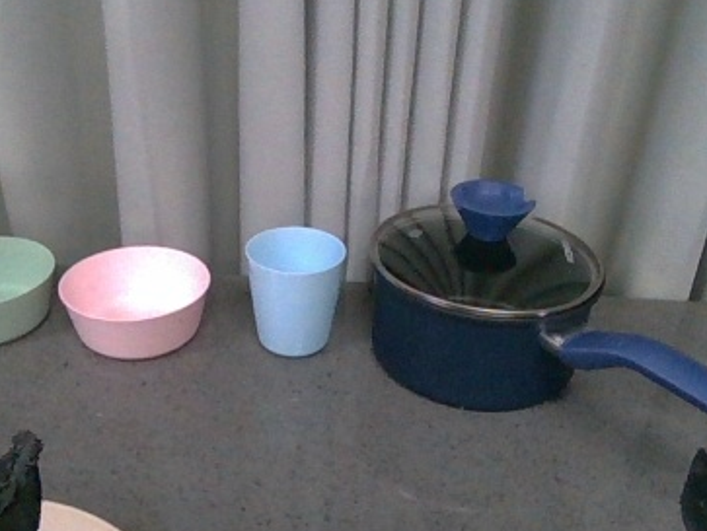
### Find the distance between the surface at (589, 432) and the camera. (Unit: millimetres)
538 millimetres

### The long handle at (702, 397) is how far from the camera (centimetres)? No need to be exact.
45 centimetres

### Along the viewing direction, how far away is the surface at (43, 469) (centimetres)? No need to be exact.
47 centimetres

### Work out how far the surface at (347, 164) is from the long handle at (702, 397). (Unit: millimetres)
316 millimetres

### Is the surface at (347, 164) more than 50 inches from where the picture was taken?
No

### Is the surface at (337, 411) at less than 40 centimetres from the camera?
No

